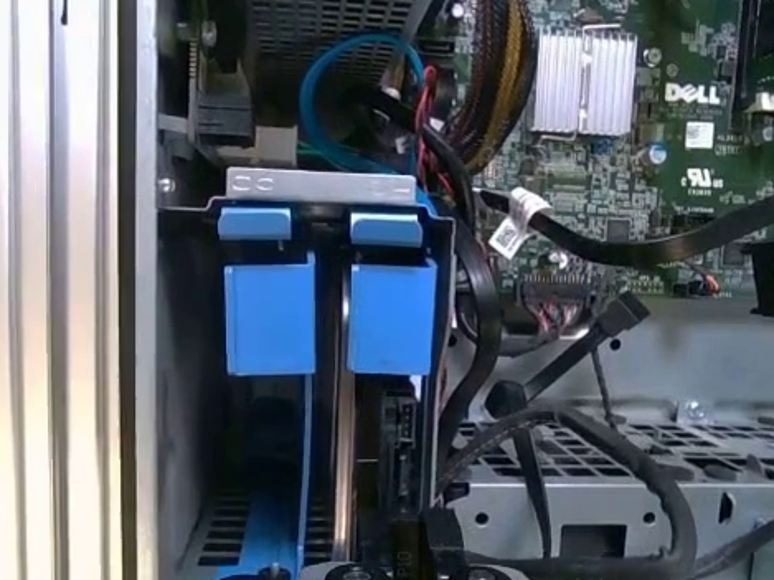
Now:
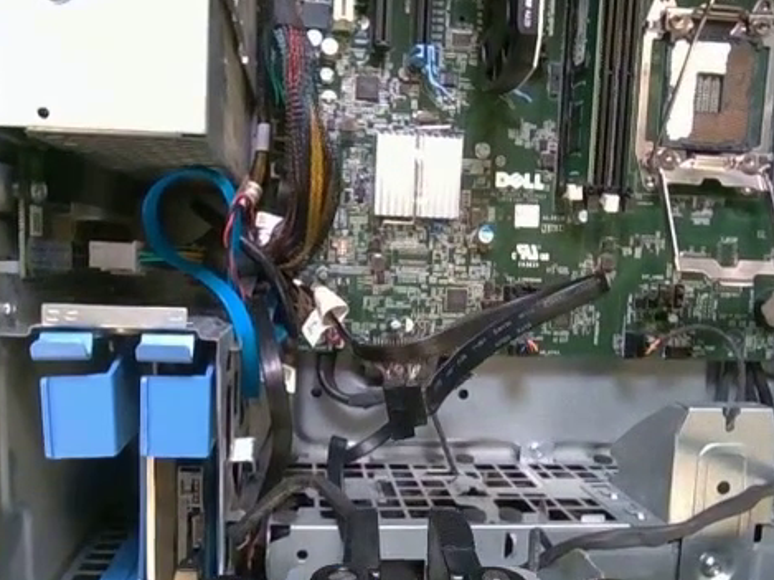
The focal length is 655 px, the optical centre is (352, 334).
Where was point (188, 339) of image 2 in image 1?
[412, 219]
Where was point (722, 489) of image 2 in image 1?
out of view
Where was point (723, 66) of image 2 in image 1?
out of view
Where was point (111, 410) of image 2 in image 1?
[312, 310]
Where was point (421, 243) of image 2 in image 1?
[579, 165]
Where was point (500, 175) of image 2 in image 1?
[671, 87]
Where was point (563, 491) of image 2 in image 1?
[756, 451]
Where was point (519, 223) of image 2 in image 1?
[690, 144]
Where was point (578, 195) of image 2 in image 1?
[771, 106]
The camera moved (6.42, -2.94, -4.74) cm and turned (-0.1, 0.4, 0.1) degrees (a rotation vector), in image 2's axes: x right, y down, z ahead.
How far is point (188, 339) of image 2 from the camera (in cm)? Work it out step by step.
In image 1: (412, 219)
Lens distortion: small
Corrected for the turn = (412, 219) rotated by (0.1, -0.4, -0.1) degrees = (407, 218)
Parallax in x = 407 - 188 = 219 px
Pixels from centre = 407 - 352 = 55 px
Depth = (focal length · move right - pixels from centre · move ahead) / parallax = (655 · 6.42 - 55 · (-4.74)) / 219 = (4205.1 - (-260.7)) / 219 = 4465.8 / 219 = 20.4 cm
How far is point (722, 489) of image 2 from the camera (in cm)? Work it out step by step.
In image 1: out of view, so can't triangulate
Estimated depth ≈ 28.3 cm
